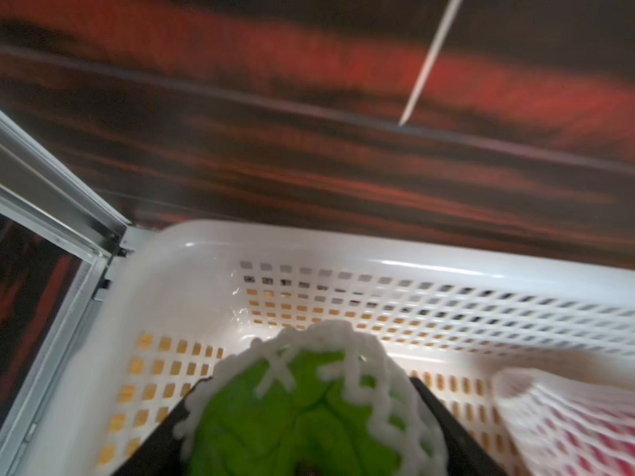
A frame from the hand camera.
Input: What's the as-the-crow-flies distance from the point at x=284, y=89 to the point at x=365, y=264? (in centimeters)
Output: 7.9
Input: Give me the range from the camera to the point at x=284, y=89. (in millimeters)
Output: 90
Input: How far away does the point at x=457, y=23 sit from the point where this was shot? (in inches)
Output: 2.6
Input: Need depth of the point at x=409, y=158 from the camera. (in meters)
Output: 0.110
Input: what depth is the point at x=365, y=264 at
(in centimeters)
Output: 13.1
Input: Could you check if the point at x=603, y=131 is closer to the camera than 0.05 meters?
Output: No.
